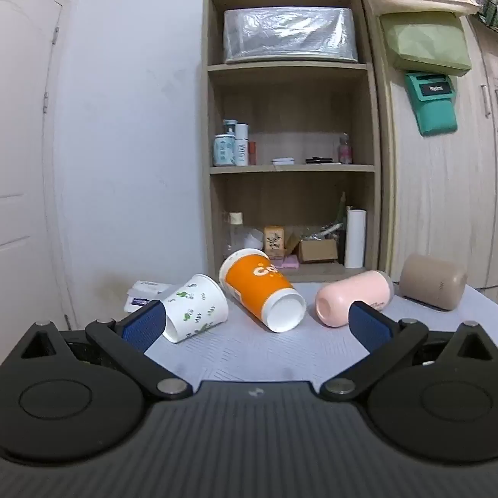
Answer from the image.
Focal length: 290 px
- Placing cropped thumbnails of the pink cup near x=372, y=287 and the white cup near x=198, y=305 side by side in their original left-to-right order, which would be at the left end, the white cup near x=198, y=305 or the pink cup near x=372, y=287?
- The white cup
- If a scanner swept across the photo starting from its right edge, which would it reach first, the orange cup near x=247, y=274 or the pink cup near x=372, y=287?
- The pink cup
